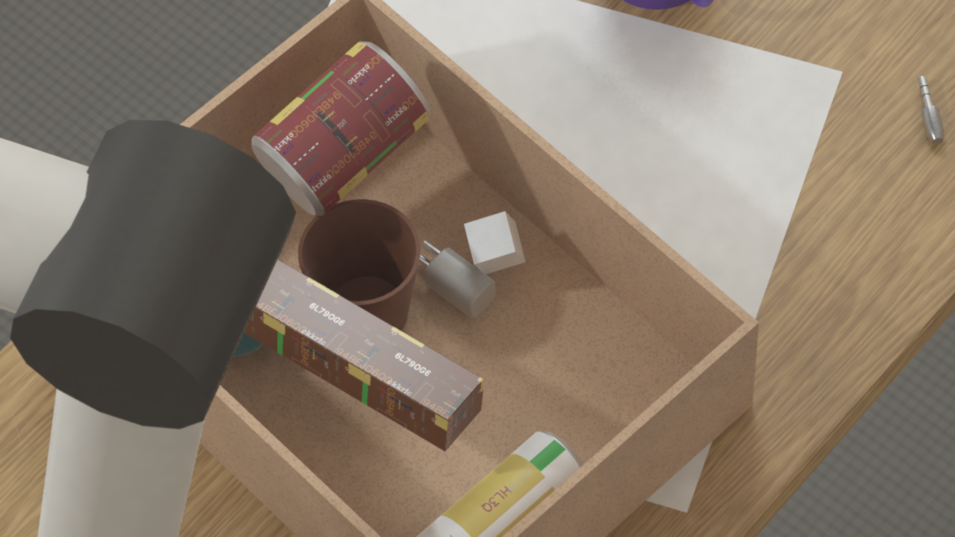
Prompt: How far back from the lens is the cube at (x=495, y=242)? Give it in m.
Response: 2.42 metres

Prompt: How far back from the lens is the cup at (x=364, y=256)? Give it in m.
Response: 2.45 metres

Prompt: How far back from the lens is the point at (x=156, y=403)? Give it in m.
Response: 1.69 metres

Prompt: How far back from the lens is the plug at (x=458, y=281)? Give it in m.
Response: 2.44 metres

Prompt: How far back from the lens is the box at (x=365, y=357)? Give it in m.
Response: 2.31 metres

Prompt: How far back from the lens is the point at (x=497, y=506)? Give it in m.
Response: 2.32 metres

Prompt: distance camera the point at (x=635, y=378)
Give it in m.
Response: 2.43 metres

